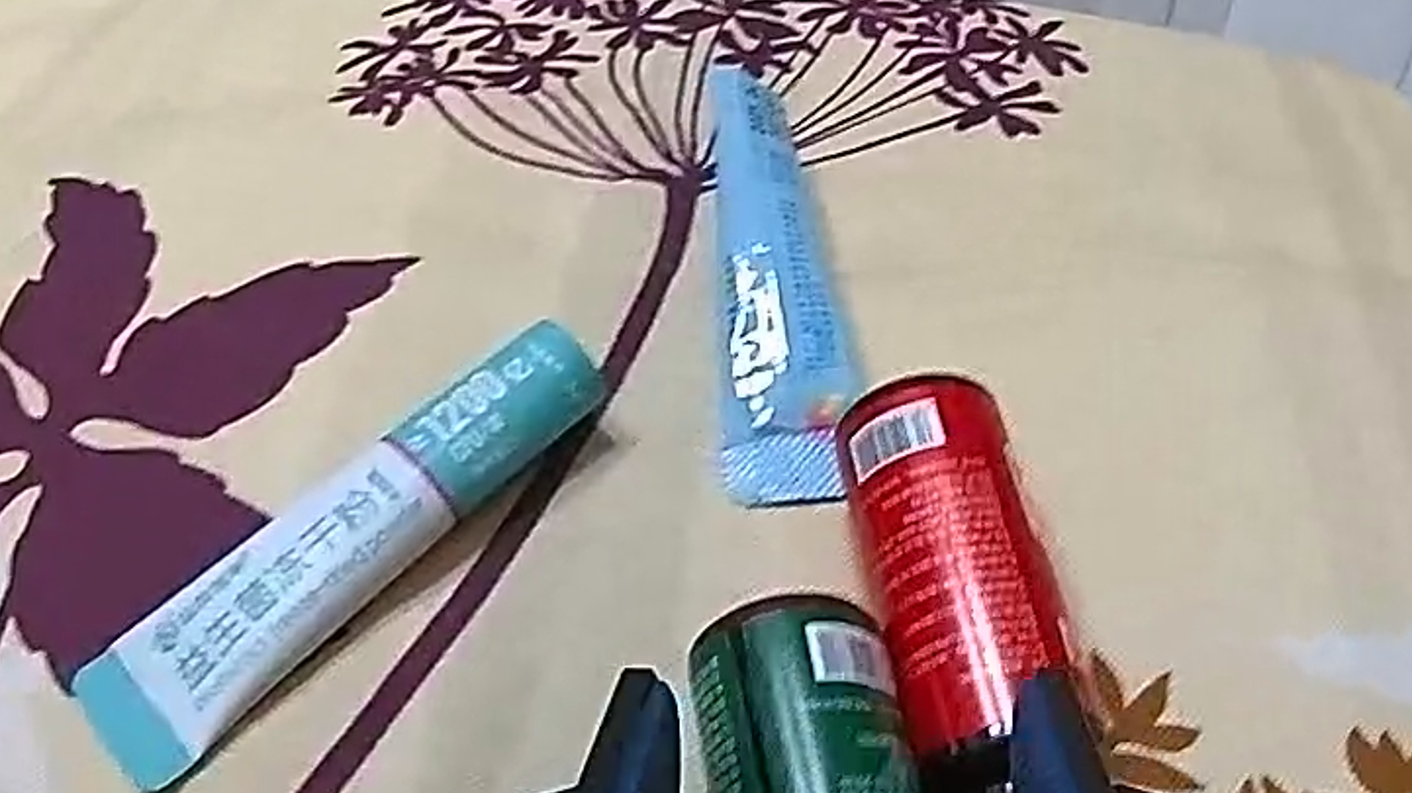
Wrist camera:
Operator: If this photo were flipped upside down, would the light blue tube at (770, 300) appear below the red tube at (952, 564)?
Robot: yes
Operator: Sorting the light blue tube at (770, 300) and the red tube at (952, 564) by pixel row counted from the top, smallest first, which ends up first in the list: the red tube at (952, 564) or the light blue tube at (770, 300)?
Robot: the light blue tube
